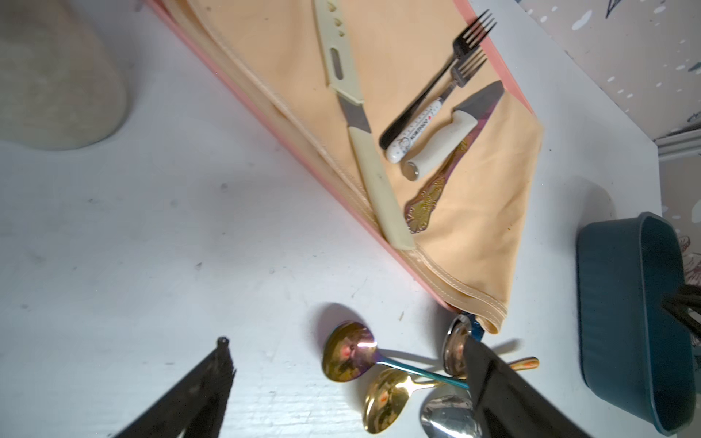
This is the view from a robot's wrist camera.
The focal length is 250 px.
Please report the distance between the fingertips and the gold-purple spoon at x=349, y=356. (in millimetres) About 83 millimetres
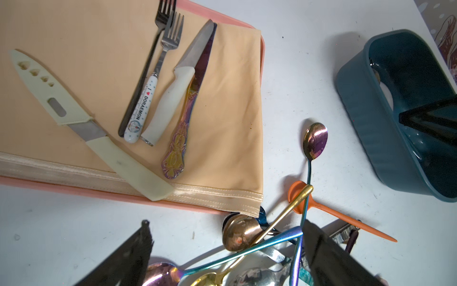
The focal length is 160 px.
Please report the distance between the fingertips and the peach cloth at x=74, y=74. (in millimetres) About 241 millimetres
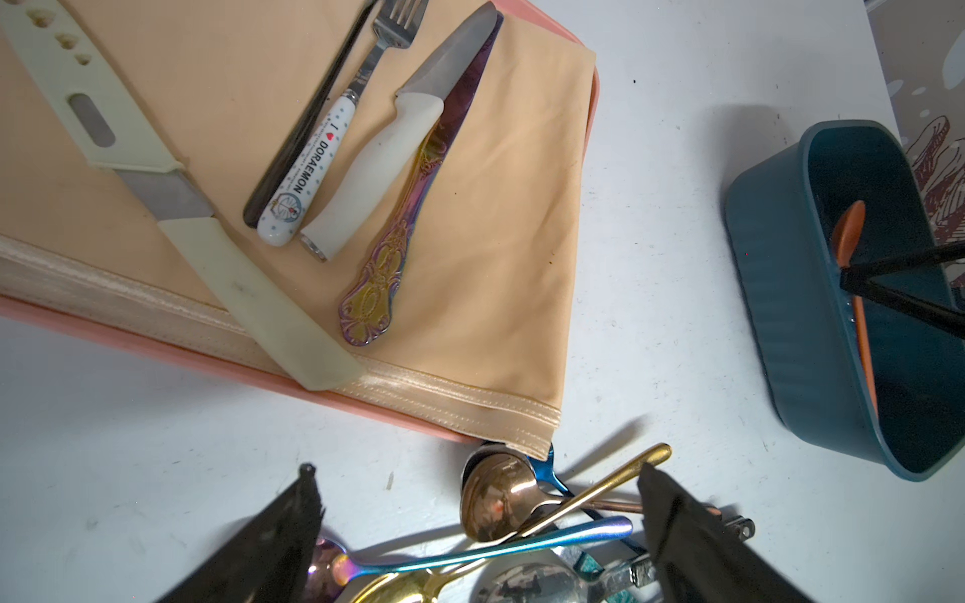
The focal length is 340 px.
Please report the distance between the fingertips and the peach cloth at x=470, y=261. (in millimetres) About 127 millimetres
